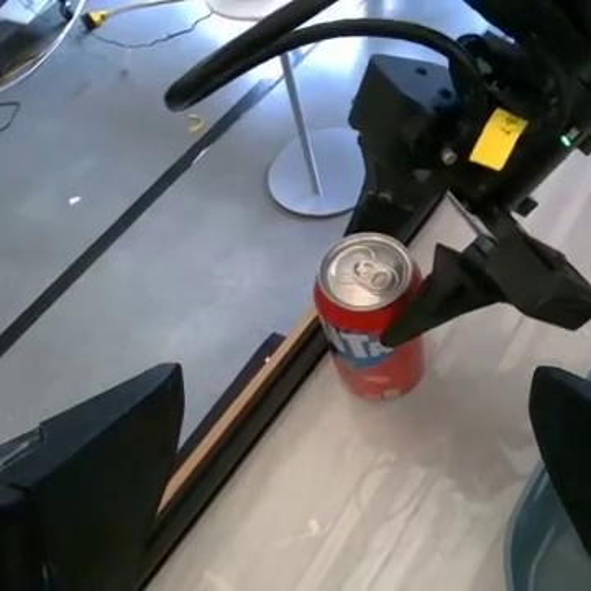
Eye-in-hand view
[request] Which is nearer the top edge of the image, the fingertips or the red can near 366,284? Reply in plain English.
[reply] The red can near 366,284 is closer to the top edge than the fingertips.
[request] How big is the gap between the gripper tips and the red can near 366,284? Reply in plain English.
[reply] Straight-line range from the fingertips to the red can near 366,284: 8.0 inches.
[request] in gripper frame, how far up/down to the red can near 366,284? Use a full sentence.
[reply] The gripper's vertical error to the red can near 366,284, expressed in its own frame, is 1.6 inches down.
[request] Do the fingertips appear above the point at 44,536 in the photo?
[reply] Yes.
